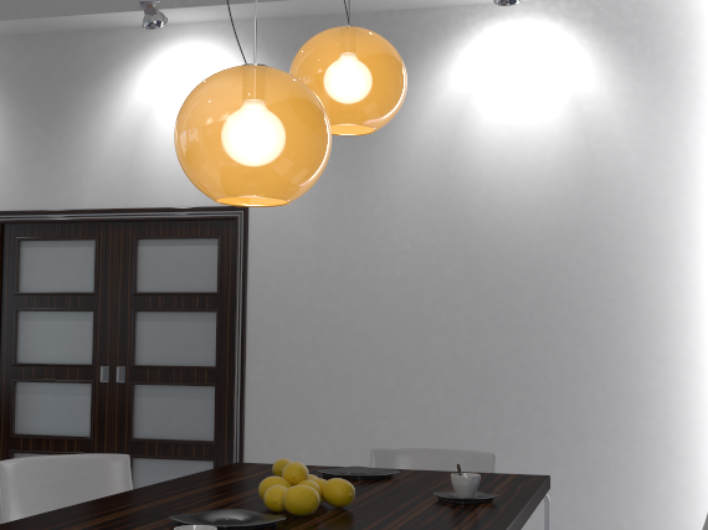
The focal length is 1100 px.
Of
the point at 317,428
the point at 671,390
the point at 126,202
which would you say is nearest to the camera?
the point at 671,390

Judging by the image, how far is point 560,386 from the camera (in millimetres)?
6090

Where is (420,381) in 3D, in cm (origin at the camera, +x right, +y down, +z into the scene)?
(38, 67, 629)

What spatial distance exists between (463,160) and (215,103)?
160 inches

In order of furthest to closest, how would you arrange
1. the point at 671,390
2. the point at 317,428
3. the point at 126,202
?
1. the point at 126,202
2. the point at 317,428
3. the point at 671,390

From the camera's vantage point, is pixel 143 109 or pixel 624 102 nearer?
pixel 624 102

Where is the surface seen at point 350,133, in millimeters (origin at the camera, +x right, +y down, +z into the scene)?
(-10, -407, 3423)

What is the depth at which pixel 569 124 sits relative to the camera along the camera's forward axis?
619cm

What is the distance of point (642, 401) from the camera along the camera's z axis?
597 cm

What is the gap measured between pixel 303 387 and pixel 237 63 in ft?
6.59

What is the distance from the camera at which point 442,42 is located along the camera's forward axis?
21.1 feet

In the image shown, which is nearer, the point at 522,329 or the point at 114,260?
the point at 522,329

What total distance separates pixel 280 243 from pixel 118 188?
1.12 metres

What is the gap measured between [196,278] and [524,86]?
2.27 m

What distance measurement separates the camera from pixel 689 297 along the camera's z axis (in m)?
5.95

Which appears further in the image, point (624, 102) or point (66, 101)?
point (66, 101)

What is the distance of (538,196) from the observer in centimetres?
621

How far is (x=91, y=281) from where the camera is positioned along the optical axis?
6.91 metres

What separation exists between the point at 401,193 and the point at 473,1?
1163 millimetres

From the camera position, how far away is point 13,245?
7060 mm

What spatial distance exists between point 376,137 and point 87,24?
1.98 m

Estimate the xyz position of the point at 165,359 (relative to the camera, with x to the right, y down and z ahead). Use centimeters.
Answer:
(-115, 58, 674)

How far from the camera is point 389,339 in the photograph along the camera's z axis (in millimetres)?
6361
